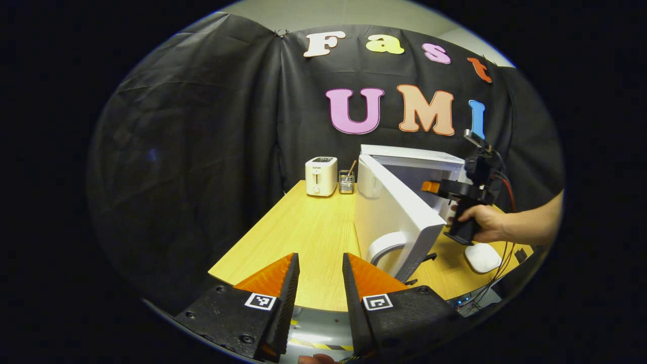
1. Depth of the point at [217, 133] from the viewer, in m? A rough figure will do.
I'd say 0.50m.
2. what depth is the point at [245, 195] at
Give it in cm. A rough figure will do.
The depth is 72cm.
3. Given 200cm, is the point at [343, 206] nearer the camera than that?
Yes.
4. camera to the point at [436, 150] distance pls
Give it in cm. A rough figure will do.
74cm.
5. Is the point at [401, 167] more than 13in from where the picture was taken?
Yes.
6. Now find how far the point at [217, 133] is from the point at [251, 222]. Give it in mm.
Roughly 542mm in a straight line.
